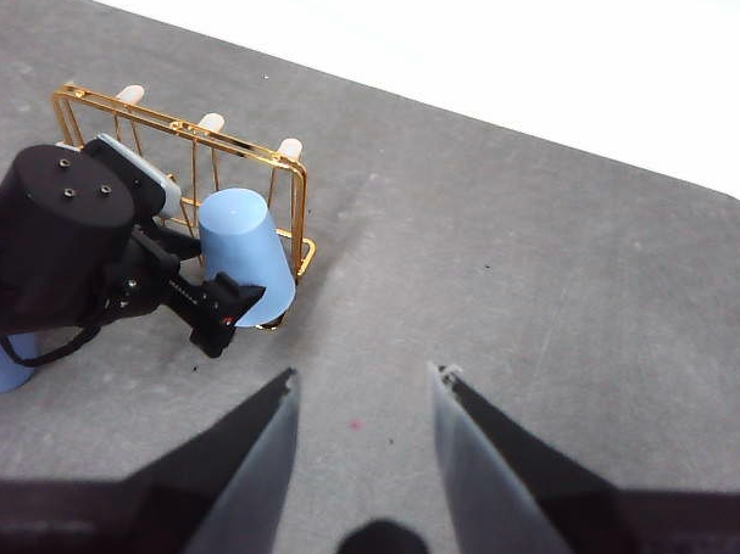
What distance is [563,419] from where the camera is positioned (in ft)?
1.79

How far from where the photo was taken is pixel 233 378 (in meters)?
0.51

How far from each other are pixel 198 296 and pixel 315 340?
18.3 cm

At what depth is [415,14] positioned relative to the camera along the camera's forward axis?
73.5 cm

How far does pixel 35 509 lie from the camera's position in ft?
0.17

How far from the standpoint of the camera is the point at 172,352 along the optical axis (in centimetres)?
51.8

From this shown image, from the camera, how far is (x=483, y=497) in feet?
0.31

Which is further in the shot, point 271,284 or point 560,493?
point 271,284

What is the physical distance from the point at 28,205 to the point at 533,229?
0.57m

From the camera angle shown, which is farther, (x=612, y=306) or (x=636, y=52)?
(x=636, y=52)

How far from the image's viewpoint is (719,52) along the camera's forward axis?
66.7 centimetres

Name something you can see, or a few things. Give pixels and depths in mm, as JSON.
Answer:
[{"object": "rack", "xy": [184, 127], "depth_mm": 462}, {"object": "inverted cup", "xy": [246, 264], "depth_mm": 453}]

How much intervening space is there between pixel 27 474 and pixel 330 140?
1.648 ft

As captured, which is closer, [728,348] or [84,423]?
[84,423]

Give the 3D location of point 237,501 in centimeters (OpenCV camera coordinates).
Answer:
(-2.0, 3.3, 8.2)

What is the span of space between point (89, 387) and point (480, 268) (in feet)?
1.39

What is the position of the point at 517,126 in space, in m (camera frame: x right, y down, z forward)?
(0.221, -0.227, 0.824)

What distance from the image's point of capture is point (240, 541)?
86 mm
